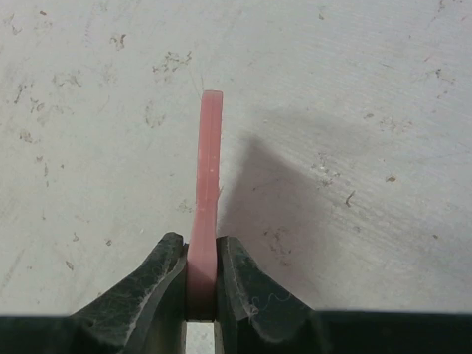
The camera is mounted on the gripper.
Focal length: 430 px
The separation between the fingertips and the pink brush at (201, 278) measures 21 millimeters.
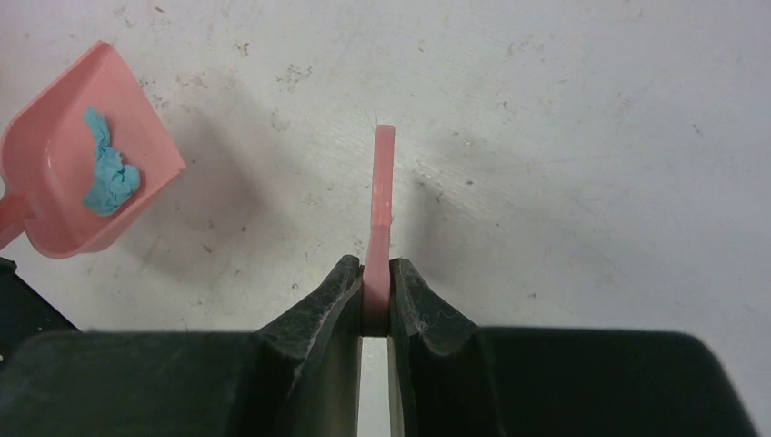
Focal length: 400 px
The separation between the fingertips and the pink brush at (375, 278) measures 18 millimeters.
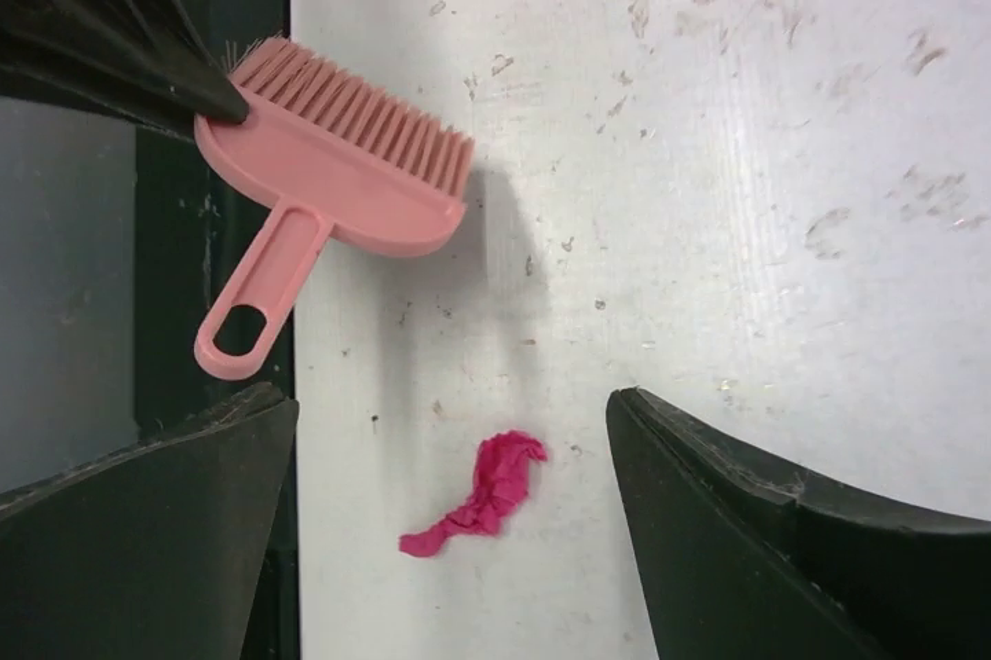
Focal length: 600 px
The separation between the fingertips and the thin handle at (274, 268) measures 94 millimeters.
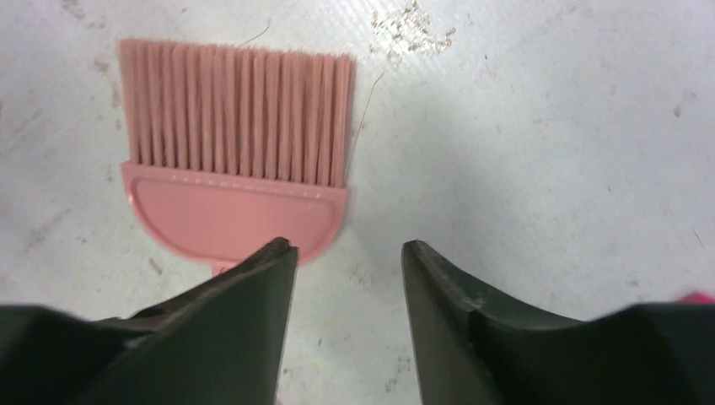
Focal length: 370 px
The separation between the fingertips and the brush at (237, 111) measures 94 millimeters.
